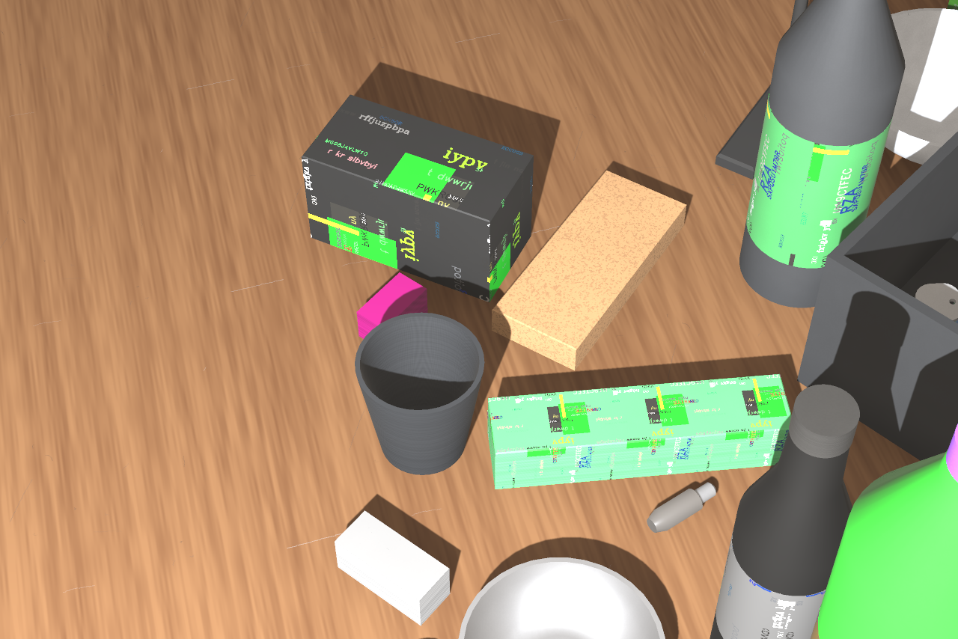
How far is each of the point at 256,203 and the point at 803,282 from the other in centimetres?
38.4

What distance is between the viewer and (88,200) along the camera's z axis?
115.8 cm

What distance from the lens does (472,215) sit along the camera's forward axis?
3.406ft

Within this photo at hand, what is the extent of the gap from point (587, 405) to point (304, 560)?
19.3cm

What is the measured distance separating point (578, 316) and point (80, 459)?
1.076ft

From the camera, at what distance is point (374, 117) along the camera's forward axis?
109.6cm

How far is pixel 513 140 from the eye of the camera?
1196mm

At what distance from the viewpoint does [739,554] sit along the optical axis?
2.716 ft

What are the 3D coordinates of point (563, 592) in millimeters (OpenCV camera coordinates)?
(49, 157, 936)

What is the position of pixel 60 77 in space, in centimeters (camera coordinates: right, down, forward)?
(-31.9, -18.4, 124.1)

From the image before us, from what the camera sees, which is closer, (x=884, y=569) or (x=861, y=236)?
(x=884, y=569)

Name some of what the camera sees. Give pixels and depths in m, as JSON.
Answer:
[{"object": "block", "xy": [392, 303], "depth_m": 1.063}]

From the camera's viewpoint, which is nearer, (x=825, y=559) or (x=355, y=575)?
(x=825, y=559)

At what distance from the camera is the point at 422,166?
106.6 cm

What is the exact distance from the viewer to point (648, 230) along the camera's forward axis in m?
1.11

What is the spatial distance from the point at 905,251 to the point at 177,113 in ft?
1.76

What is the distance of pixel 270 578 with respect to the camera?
959mm

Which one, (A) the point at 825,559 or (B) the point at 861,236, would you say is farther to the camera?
(B) the point at 861,236
